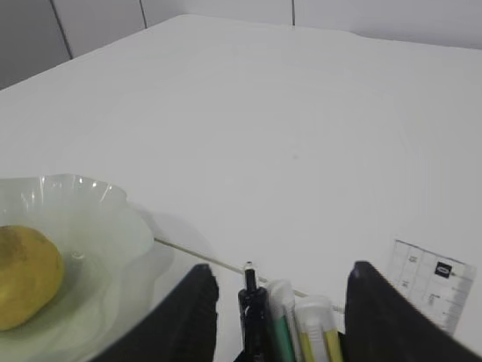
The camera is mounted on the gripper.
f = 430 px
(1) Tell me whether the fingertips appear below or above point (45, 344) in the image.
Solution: above
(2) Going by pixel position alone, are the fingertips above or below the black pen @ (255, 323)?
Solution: above
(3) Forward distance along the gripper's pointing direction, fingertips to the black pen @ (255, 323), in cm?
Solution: 3.0
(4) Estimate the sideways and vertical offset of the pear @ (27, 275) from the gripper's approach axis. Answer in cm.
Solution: left: 16.8, down: 10.6
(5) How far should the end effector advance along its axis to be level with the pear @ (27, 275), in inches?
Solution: 5.8
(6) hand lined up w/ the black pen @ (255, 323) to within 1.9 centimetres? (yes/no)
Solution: no
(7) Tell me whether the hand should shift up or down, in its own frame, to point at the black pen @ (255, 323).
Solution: down
